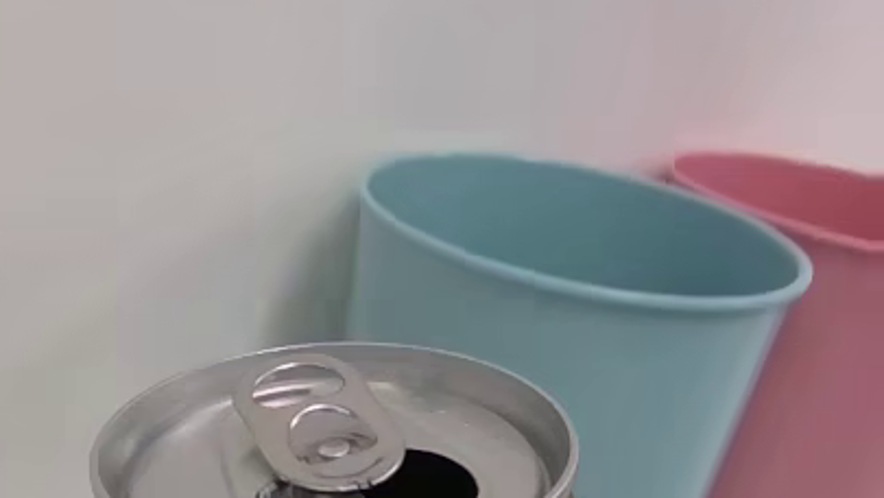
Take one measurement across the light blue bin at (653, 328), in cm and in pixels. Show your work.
True size ≈ 14.5 cm
Edges: (351, 288), (718, 458)
Apparent size = √((718 - 351)² + (458 - 288)²) = 404 px
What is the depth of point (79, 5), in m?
0.281
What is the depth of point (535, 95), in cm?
38.7
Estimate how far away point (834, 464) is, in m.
0.375
